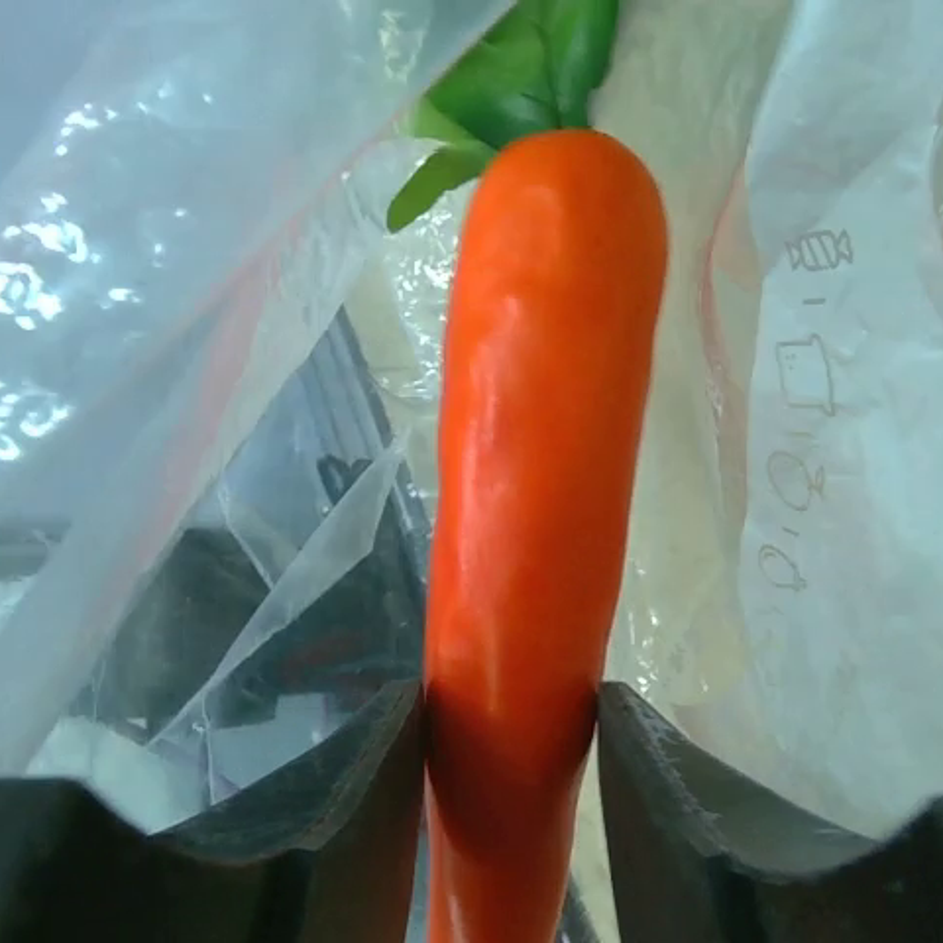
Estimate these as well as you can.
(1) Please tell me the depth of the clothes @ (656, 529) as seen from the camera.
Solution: Clothes not found
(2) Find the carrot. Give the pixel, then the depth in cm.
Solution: (541, 433), 11.2 cm
